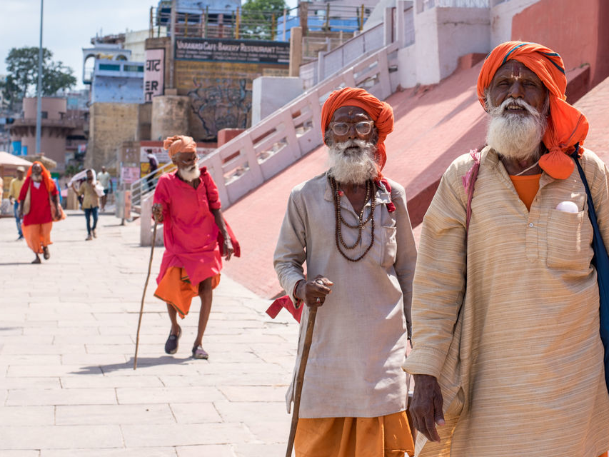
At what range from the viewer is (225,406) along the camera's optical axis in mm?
5887

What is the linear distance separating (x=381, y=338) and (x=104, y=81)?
5667cm

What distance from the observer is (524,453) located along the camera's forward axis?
266 cm

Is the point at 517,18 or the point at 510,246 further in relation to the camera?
the point at 517,18

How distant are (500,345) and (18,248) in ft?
56.0

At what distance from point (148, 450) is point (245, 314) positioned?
4.91 metres

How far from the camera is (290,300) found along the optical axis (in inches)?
159

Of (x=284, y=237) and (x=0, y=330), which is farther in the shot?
(x=0, y=330)

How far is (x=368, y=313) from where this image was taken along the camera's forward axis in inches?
148

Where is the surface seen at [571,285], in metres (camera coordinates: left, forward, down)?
(-0.81, 2.72, 0.17)

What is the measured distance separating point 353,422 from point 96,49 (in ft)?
233

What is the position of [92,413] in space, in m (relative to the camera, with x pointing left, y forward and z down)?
(1.29, 5.67, 1.13)

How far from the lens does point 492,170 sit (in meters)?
2.87

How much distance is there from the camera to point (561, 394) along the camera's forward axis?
2.67m

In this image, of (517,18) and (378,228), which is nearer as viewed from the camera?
(378,228)

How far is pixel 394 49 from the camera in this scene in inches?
806

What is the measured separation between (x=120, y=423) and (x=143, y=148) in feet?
106

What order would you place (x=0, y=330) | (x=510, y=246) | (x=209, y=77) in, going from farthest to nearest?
(x=209, y=77) → (x=0, y=330) → (x=510, y=246)

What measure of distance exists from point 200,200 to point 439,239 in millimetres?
4643

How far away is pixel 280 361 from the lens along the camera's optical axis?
24.3 ft

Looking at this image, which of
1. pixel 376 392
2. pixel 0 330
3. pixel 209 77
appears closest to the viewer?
pixel 376 392

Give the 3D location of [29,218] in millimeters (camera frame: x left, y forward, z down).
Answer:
(4417, 14882, -160)

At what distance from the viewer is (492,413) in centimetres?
274
